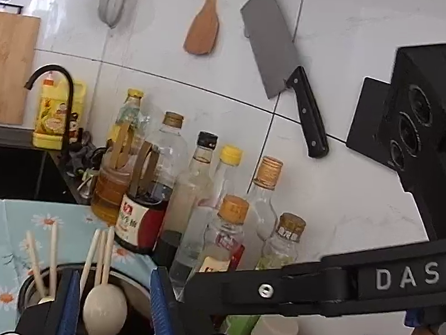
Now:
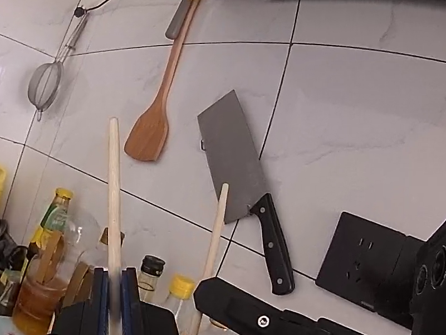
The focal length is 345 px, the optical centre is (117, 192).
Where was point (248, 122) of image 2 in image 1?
[282, 9]
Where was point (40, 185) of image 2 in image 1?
[117, 93]
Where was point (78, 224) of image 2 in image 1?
[147, 116]
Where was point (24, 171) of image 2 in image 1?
[103, 85]
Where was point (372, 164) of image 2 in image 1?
[389, 34]
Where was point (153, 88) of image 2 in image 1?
out of view
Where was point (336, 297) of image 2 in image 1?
[364, 157]
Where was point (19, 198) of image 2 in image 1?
[100, 109]
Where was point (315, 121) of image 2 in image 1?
[337, 2]
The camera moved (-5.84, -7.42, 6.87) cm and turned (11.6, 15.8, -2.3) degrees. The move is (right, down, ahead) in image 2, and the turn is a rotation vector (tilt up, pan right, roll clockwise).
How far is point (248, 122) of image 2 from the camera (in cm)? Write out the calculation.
In image 1: (282, 9)
Lens distortion: too large to triangulate
Estimated depth: about 46.3 cm
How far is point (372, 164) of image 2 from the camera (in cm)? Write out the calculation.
In image 1: (389, 34)
Lens distortion: too large to triangulate
Estimated depth: about 31.5 cm
